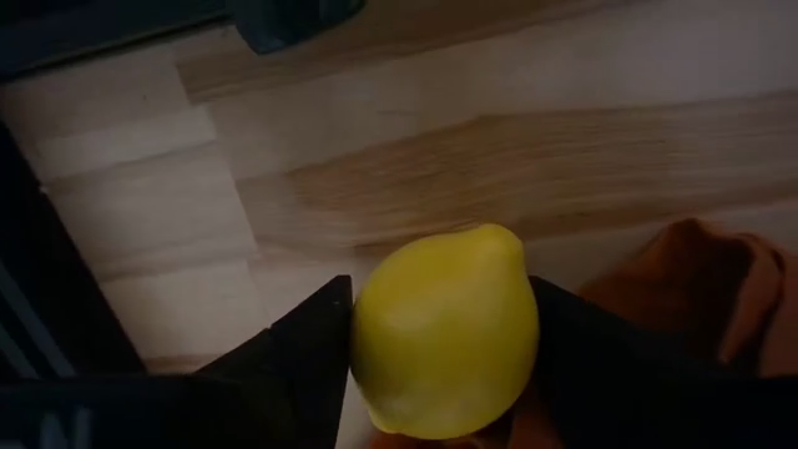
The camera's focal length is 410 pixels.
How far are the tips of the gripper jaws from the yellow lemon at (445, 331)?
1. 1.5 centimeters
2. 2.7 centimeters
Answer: 2
